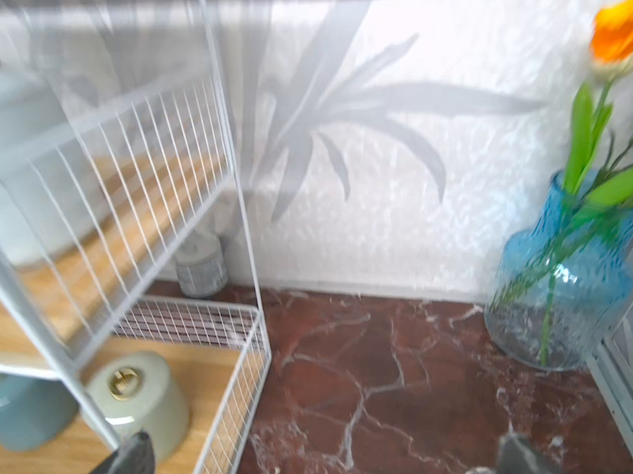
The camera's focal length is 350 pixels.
side shift to align with the small blue canister located at (22, 409): left 0.29 metres
the beige round-lidded canister located at (135, 390) side relative to gripper (left/right): left
